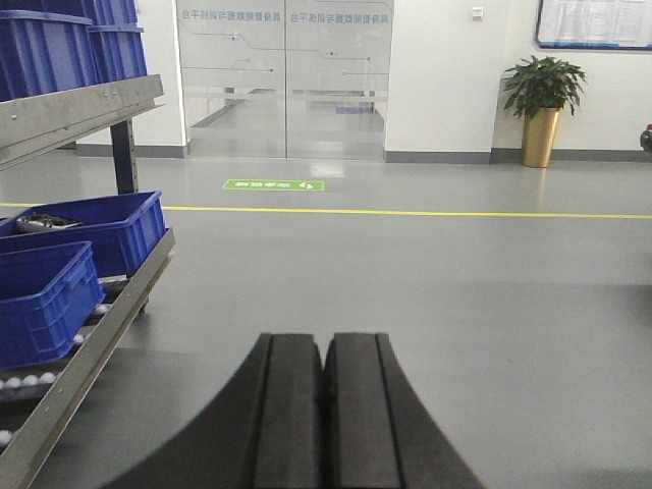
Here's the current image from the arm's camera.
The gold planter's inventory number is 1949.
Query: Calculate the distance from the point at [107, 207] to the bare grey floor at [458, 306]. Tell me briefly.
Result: That's roughly 138 cm.
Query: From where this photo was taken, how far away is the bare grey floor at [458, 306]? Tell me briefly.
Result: 204 cm or so.
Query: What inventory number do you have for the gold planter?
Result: The gold planter's inventory number is 1949.
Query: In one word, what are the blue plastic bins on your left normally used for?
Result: Storage
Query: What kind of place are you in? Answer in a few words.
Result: An indoor industrial or training space
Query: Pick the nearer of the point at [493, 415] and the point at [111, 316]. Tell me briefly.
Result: Closer: the point at [111, 316]
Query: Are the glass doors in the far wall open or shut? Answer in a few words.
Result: They are shut
